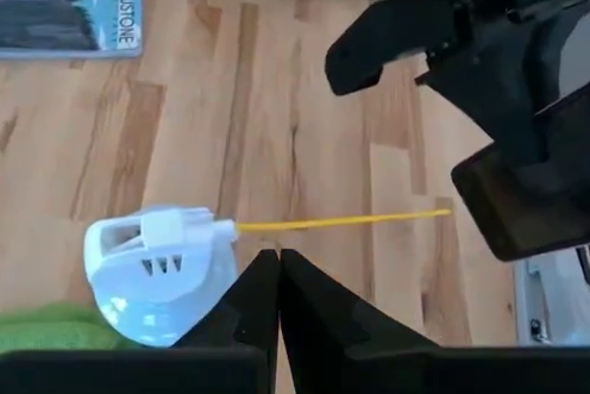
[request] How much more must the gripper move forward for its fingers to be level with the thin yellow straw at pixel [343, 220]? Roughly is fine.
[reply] around 24 centimeters
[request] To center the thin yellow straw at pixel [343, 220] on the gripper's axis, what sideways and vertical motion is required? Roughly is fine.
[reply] right by 9 centimeters; down by 9 centimeters
